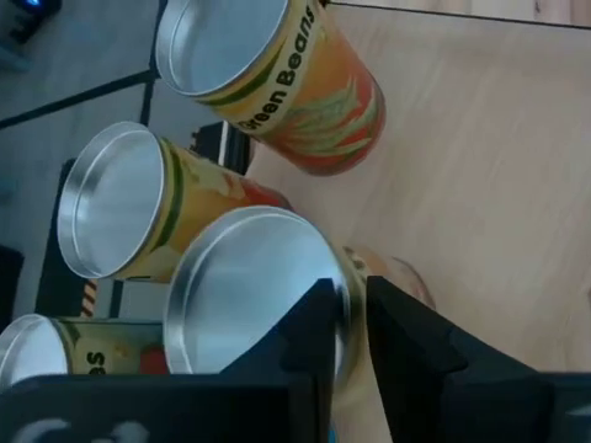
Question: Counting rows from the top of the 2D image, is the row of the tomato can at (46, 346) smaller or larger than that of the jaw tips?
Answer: Larger

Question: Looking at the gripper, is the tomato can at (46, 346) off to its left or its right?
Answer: Left

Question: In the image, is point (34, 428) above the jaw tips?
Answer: No

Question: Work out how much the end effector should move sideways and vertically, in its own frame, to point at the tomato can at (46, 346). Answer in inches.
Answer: 4.8 inches to the left, then 2.0 inches down

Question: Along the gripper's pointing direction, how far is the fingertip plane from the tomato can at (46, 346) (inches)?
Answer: 1.7 inches

